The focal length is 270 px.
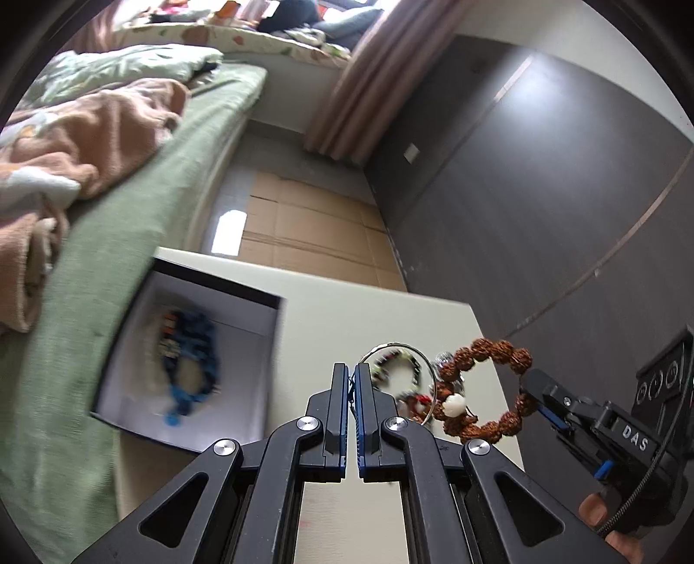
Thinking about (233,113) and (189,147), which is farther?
(233,113)

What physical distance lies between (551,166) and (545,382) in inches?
30.13

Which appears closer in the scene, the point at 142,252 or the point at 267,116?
the point at 142,252

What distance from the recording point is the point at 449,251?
3.007 feet

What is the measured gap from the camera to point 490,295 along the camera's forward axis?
2.413ft

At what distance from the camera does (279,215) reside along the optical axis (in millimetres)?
1012

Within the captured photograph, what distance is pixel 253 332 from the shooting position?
0.212m

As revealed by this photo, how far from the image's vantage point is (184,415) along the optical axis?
0.485 feet

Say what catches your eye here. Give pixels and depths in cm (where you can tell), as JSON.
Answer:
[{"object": "dark wall", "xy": [542, 195], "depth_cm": 58.3}, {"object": "blue beaded bracelet", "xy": [195, 356]}, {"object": "thin silver bangle", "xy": [427, 369]}, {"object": "pink blanket", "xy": [87, 143]}, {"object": "cream table", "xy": [338, 321], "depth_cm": 27.3}, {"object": "open black box", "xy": [242, 354], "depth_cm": 20.0}]

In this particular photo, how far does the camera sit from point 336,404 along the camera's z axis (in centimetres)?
9.0

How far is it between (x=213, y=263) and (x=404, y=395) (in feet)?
0.754

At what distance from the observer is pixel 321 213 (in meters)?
1.143

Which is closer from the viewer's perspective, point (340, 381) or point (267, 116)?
point (340, 381)

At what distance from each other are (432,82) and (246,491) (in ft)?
5.529

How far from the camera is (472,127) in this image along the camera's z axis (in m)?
0.829

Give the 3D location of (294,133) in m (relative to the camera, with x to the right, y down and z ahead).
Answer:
(-0.338, -1.032, 1.387)

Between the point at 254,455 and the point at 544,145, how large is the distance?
3.166ft

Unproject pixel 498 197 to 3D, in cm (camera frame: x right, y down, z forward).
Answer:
(49.1, -34.3, 73.2)
